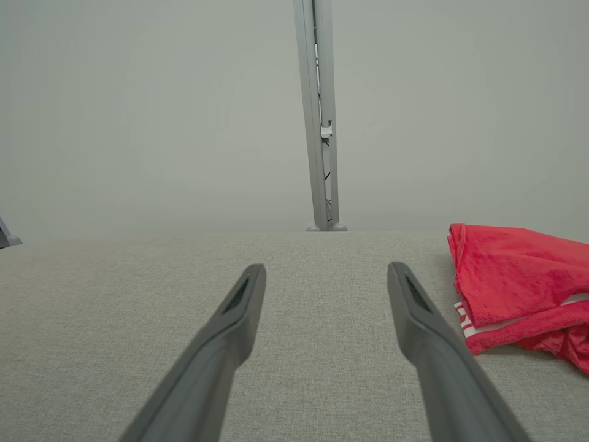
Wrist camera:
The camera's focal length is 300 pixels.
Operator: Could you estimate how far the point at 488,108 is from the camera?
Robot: 63.8 centimeters
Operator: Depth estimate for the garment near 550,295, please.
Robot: 23.4 centimeters
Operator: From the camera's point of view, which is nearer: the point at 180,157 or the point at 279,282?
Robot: the point at 279,282
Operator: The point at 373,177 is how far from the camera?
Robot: 75.0 centimeters
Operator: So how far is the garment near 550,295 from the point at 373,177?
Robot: 54.5 centimeters
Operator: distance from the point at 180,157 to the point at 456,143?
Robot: 67.9 centimeters
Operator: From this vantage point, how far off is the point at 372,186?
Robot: 76.0 centimeters
